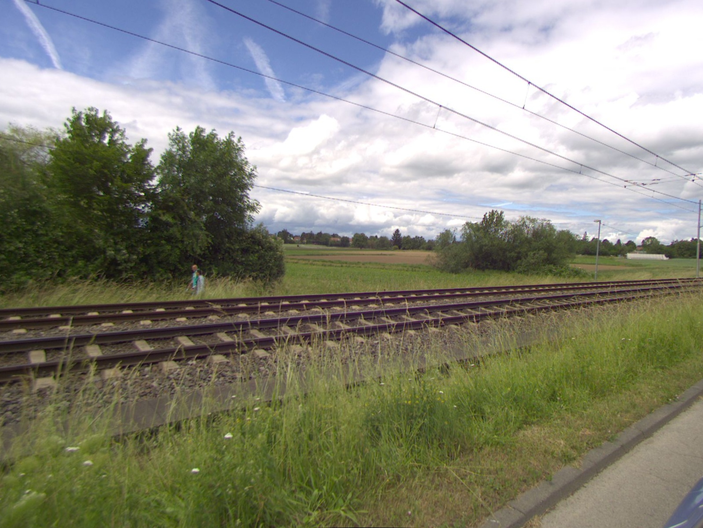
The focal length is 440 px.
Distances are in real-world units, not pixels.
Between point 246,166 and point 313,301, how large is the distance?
10450mm

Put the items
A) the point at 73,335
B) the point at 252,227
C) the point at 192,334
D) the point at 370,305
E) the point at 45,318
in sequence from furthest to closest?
the point at 252,227 → the point at 370,305 → the point at 45,318 → the point at 192,334 → the point at 73,335

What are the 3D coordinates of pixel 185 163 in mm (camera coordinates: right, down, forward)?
(-7329, -4289, 19536)

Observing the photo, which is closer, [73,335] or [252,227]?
[73,335]

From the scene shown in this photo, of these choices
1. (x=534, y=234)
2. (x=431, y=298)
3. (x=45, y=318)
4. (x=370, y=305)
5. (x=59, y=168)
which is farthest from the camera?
(x=534, y=234)

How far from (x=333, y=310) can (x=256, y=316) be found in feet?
6.66

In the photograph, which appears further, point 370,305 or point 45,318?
point 370,305

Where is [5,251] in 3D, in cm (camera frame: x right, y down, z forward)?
(-1208, -44, 1572)

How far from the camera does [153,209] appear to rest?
62.3 ft

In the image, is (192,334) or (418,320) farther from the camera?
(418,320)

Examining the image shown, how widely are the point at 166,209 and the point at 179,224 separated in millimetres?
785

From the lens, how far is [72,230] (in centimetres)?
1683

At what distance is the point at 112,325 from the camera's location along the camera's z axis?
7930 millimetres

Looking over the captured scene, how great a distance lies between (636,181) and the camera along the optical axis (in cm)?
2464

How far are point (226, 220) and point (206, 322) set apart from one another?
12.3 metres

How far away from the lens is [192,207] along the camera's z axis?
1901 centimetres

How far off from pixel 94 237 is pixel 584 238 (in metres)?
67.5

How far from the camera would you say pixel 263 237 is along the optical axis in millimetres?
22622

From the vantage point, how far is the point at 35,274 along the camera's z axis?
16.2m

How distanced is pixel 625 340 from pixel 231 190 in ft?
58.1

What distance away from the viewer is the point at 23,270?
16035 millimetres

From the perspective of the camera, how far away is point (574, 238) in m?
65.2

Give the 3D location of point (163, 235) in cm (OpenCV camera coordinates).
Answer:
(-780, -115, 1846)
